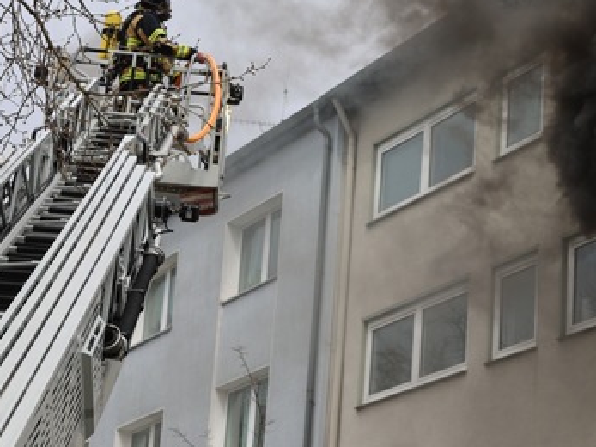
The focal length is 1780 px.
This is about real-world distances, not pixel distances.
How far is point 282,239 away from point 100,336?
40.7ft

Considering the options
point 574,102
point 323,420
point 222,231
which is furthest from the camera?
point 222,231

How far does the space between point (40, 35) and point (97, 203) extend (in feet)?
10.5

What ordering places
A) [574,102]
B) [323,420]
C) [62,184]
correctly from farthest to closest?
[323,420]
[574,102]
[62,184]

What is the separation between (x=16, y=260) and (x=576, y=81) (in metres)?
6.56

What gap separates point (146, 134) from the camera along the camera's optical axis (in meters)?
14.9

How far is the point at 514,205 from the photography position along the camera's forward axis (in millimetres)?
17870

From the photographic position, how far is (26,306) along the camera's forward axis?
8812mm

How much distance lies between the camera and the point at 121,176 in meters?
12.3

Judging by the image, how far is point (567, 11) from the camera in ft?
55.6

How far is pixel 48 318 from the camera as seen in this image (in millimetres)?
8739

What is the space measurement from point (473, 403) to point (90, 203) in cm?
687

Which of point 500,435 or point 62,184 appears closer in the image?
point 62,184

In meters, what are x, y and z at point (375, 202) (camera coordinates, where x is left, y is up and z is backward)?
(-0.90, 0.25, -20.64)

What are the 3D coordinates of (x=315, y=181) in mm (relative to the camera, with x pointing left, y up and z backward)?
(-210, 514, -21757)

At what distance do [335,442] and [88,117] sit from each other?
638cm

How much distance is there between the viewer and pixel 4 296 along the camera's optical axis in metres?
10.7

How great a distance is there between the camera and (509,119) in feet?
60.9

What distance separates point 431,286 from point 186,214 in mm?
4914

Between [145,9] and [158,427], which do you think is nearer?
[145,9]

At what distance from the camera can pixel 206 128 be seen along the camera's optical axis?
1579cm

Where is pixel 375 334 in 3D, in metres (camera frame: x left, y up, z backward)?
(-0.86, -1.23, -19.89)

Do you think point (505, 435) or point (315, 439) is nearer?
point (505, 435)
